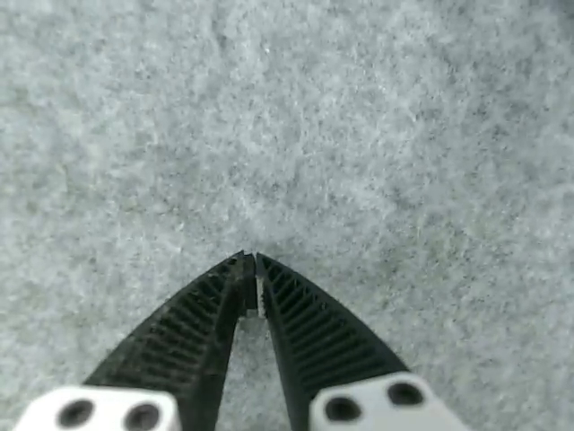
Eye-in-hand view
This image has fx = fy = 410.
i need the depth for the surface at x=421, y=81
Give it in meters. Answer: 0.128 m.
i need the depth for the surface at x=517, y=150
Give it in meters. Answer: 0.134 m.
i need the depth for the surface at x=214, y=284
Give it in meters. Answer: 0.111 m.
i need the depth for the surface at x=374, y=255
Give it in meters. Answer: 0.132 m.
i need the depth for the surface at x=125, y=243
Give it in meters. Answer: 0.121 m.
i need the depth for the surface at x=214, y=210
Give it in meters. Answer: 0.123 m.
